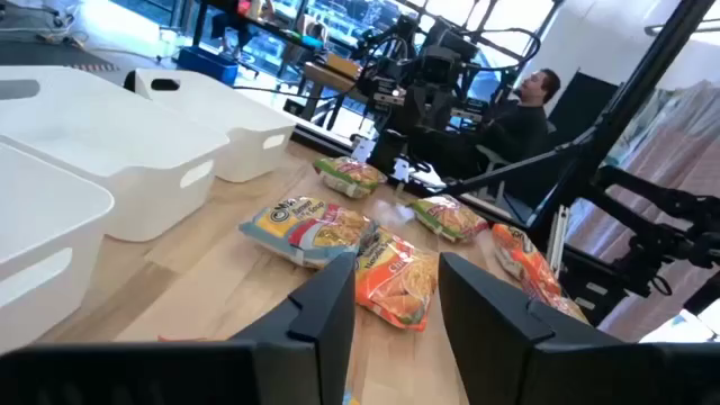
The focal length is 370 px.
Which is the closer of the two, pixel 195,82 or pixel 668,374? pixel 668,374
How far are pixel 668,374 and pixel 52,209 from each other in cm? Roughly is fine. around 31cm
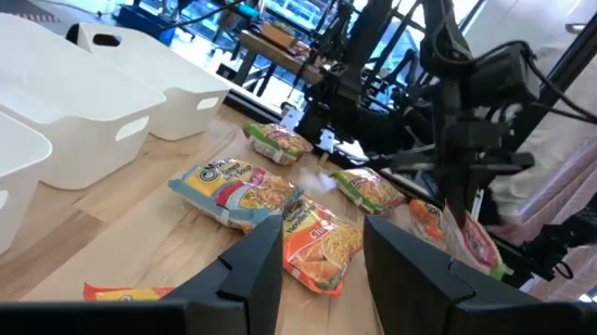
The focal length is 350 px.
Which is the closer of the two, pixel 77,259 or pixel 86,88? pixel 77,259
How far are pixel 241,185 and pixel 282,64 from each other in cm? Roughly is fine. around 176cm
